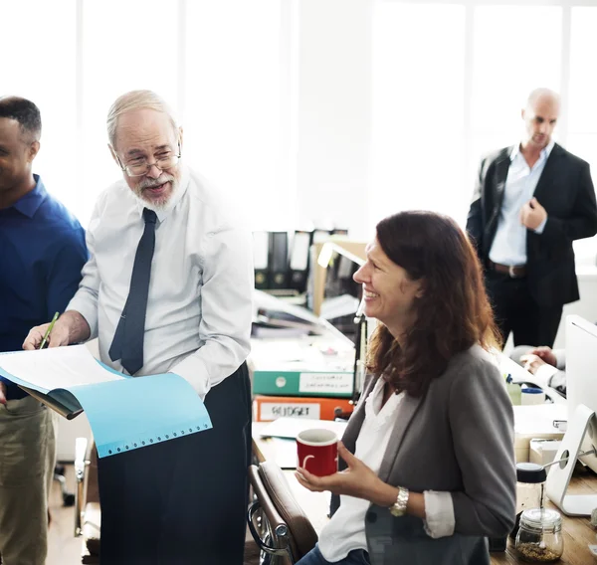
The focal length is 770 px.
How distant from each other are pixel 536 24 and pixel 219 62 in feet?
6.73

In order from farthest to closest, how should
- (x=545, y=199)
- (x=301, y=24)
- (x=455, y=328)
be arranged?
(x=301, y=24) → (x=545, y=199) → (x=455, y=328)

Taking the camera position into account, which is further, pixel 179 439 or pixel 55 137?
pixel 55 137

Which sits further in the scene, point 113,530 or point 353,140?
point 353,140

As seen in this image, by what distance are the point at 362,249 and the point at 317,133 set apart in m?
1.33

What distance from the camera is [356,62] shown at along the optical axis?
454cm

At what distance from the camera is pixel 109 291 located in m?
1.99

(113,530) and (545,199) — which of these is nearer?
(113,530)

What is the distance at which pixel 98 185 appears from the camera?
4.63 m

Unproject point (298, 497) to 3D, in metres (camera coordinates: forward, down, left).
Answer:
(1.90, 0.53, 0.00)

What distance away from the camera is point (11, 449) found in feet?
7.75

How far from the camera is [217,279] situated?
184 centimetres

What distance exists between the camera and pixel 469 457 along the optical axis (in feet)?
4.47

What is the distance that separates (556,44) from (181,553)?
13.9 feet

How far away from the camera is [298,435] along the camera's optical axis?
1.46 meters

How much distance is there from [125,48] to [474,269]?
3.64m

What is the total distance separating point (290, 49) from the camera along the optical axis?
187 inches

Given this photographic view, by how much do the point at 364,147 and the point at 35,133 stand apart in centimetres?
260

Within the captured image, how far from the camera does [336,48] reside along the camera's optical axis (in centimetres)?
452

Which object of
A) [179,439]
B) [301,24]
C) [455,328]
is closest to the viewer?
[455,328]

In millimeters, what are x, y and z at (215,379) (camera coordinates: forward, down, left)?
(1827, 229, 196)

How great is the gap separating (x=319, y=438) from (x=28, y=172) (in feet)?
4.42

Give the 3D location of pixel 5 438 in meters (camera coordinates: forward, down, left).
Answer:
(2.36, 0.47, 0.89)
